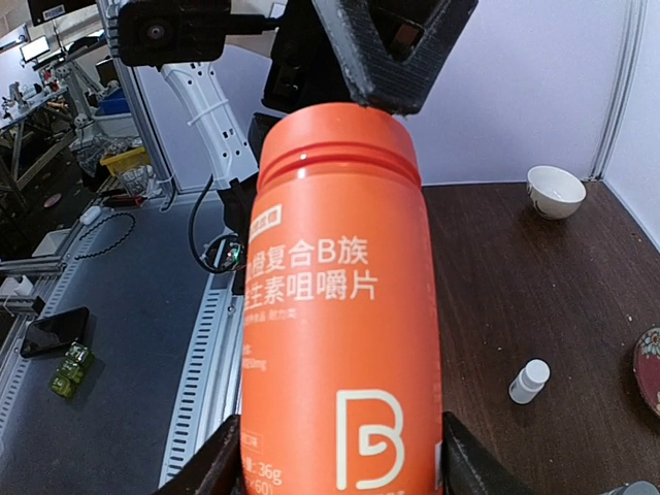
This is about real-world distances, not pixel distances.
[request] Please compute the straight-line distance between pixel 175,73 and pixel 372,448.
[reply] 474 millimeters.
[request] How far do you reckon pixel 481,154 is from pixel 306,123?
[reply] 699 millimeters.
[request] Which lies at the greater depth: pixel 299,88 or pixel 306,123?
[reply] Pixel 299,88.
